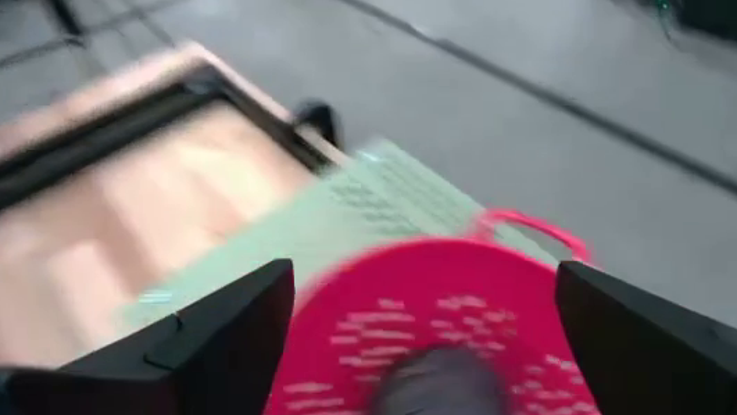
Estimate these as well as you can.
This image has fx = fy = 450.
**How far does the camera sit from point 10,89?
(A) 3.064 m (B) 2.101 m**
B

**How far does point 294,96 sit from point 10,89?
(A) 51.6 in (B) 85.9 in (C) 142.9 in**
A

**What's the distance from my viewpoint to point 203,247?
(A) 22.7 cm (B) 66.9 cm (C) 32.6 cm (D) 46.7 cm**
D

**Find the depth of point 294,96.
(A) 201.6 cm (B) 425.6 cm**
A

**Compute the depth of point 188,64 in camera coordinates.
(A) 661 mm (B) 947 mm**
A

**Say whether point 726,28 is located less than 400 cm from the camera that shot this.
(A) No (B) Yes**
B

